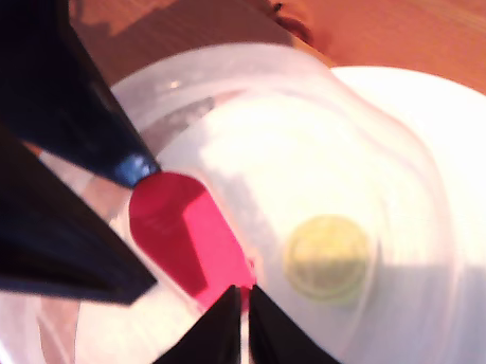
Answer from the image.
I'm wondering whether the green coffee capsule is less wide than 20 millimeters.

no

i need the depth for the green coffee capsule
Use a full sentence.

The green coffee capsule lies at roughly 188 millimeters from the camera.

